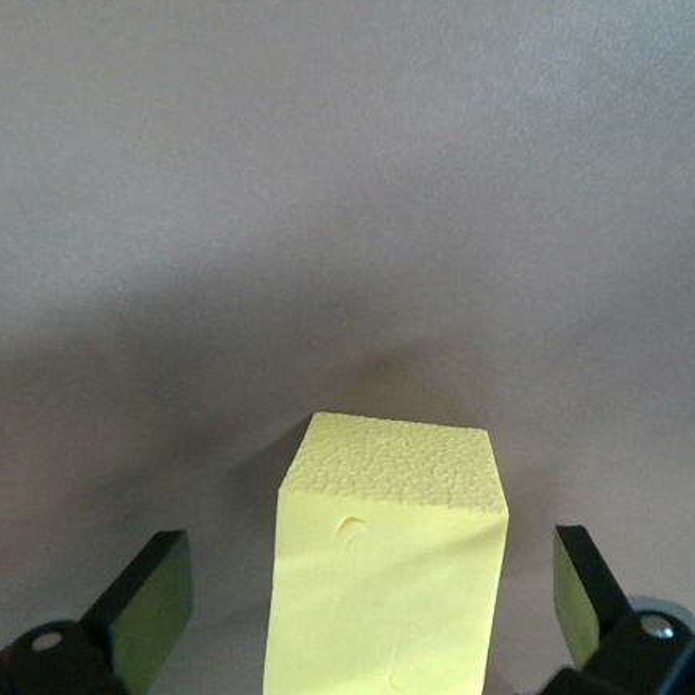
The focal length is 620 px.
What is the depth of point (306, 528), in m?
0.16
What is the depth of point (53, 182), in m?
0.20
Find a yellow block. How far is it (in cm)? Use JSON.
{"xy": [394, 512], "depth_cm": 15.8}
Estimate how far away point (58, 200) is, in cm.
20.1
